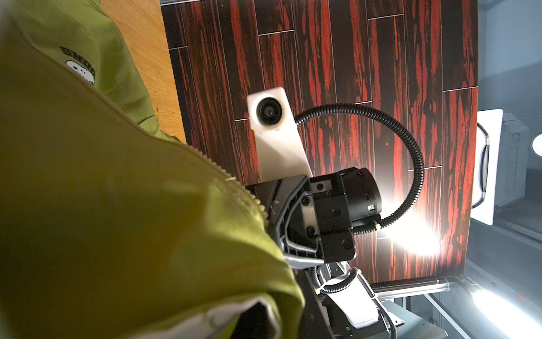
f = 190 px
> I'd like the distance from the camera to pixel (100, 13).
31.4 cm.
> I'd like the distance from the camera to pixel (251, 318).
6.7 cm.
> I'd like the distance from the camera to pixel (168, 51).
56.4 cm.
> I'd like the distance from the camera to pixel (236, 40).
60.6 cm.
> I'd like the distance from the camera to pixel (220, 56).
61.4 cm.
> I'd like the distance from the camera to pixel (407, 103).
61.2 cm.
> Tell me the distance between the camera and pixel (335, 150).
64.8 cm.
> Please give distance of pixel (220, 56) from pixel (251, 318).
67.9 cm.
